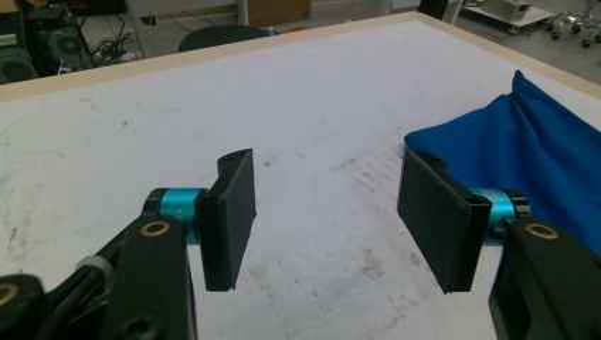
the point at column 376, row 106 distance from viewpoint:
13.7 inches
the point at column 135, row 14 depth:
57.8 inches
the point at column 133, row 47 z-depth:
67.6 inches
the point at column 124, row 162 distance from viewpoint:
10.3 inches
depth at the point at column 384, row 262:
8.2 inches
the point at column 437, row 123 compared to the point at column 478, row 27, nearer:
the point at column 437, row 123
